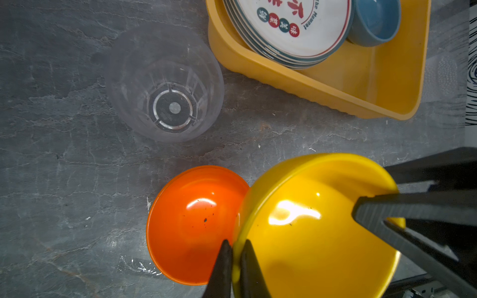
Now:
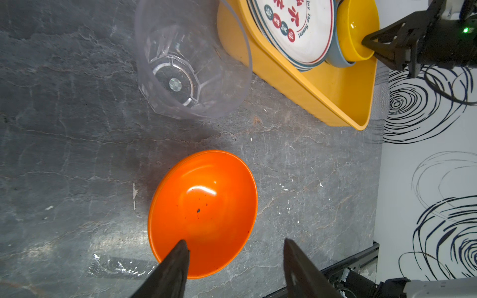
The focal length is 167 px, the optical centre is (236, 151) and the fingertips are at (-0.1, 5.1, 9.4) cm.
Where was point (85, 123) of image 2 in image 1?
[107, 151]
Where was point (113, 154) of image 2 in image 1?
[129, 174]
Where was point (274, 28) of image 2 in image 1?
[270, 29]
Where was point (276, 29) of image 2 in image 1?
[273, 30]
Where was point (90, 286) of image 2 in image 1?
[120, 280]
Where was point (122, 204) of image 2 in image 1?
[139, 214]
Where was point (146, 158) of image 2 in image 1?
[156, 175]
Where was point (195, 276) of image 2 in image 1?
[195, 283]
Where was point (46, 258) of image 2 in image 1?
[88, 255]
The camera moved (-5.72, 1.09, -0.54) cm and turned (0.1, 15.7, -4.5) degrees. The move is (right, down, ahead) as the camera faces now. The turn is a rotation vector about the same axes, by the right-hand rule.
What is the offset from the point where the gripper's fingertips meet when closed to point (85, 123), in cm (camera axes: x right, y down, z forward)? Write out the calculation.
Same point in image 1: (107, 151)
Lens distortion: small
Corrected for the turn = (107, 151) rotated by (-0.1, -15.7, 4.5) degrees = (12, 136)
Disparity in x = 12 - 85 = -73 px
Pixels from centre = 12 - 236 = -224 px
Depth = (focal length · move right - pixels from centre · move ahead) / disparity = (167 · (-5.72) - (-224) · (-0.54)) / (-73) = (-955.24 - 120.96) / (-73) = -1076.2 / (-73) = 14.7 cm
Right of the camera = (x - centre x) · depth / focal length = (85 - 236) · 14.7 / 167 = -13.3 cm
Down from the camera = (y - centre y) · depth / focal length = (123 - 151) · 14.7 / 167 = -2.5 cm
From the fingertips = (right, down, depth) - fingertips = (-13.3, -2.5, 14.7) - (-0.1, 5.1, 9.4) = (-13.2, -7.6, 5.3) cm
Would closing now pinch that exact spot? no
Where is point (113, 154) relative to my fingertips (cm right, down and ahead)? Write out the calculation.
Same point in image 1: (129, 174)
Lens distortion: small
Corrected for the turn = (129, 174) rotated by (-0.1, -15.7, 4.5) degrees = (46, 168)
Disparity in x = 46 - 113 = -67 px
Pixels from centre = 46 - 236 = -190 px
Depth = (focal length · move right - pixels from centre · move ahead) / disparity = (167 · (-5.72) - (-190) · (-0.54)) / (-67) = (-955.24 - 102.6) / (-67) = -1057.84 / (-67) = 15.8 cm
Right of the camera = (x - centre x) · depth / focal length = (113 - 236) · 15.8 / 167 = -11.6 cm
Down from the camera = (y - centre y) · depth / focal length = (154 - 151) · 15.8 / 167 = 0.3 cm
From the fingertips = (right, down, depth) - fingertips = (-11.6, 0.3, 15.8) - (-0.1, 5.1, 9.4) = (-11.5, -4.8, 6.4) cm
Would closing now pinch that exact spot? no
